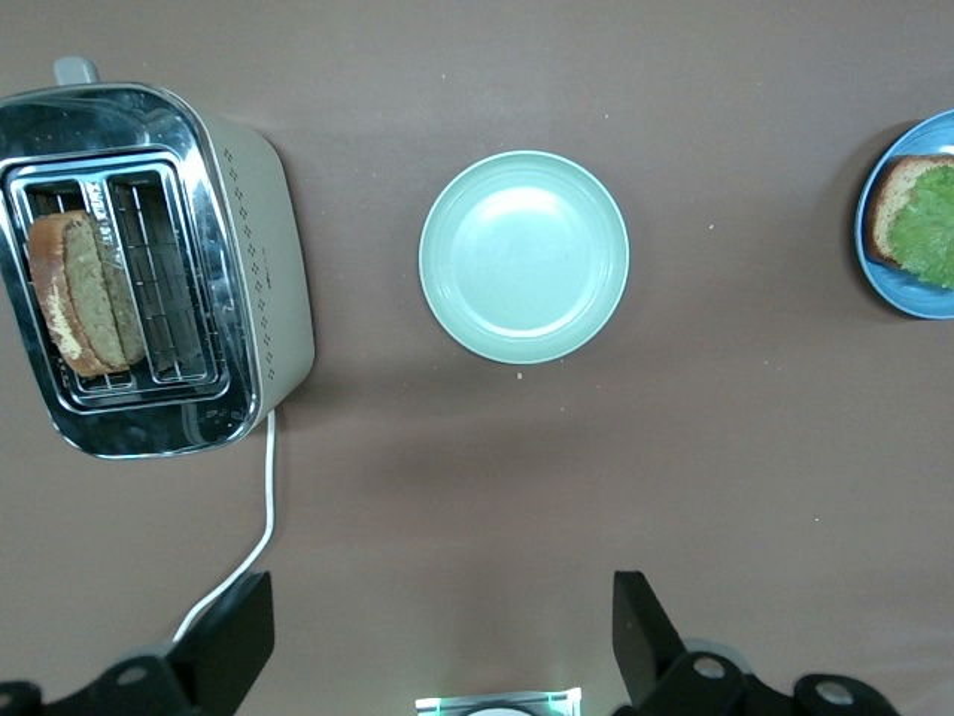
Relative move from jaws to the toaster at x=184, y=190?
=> Left: 182 millimetres, then up: 156 millimetres, then forward: 220 millimetres.
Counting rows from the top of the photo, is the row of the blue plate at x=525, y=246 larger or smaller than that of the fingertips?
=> Smaller.
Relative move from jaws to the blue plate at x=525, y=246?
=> Right: 52 millimetres, then up: 141 millimetres, then forward: 409 millimetres.
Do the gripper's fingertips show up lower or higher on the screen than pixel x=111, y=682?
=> Higher.
